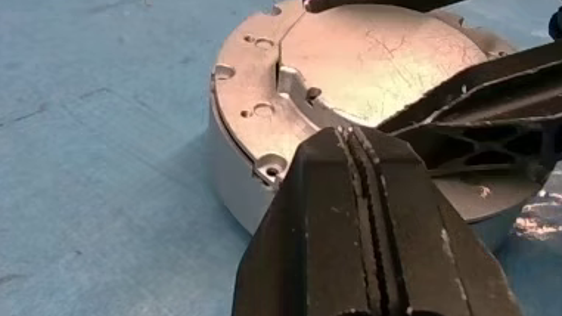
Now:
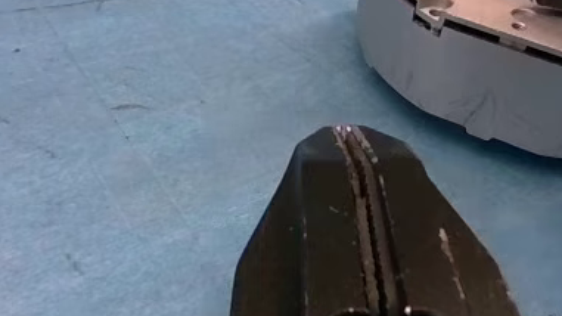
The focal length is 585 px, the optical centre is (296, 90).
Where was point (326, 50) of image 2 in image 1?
[184, 160]
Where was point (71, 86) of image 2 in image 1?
out of view
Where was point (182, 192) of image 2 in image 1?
out of view
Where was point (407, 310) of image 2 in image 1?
on the gripper
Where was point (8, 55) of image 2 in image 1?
out of view
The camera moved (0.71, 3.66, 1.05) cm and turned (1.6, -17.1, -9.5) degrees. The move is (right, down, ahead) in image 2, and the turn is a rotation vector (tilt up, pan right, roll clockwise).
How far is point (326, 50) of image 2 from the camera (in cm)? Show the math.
In image 1: (184, 160)
Lens distortion: small
Without the rotation = (184, 160) rotated by (-1.6, 17.1, 9.5) degrees = (348, 171)
Disparity in y = 171 - 50 = 121 px
Pixels from centre = 171 - 90 = 81 px
Depth = (focal length * move down - pixels from centre * move ahead) / disparity = (585 * 3.66 - 81 * 1.05) / 121 = (2141.1 - 85.05) / 121 = 2056.05 / 121 = 17.0 cm
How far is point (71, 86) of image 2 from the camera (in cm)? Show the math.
In image 1: out of view, so can't triangulate
Depth ~ 14.5 cm
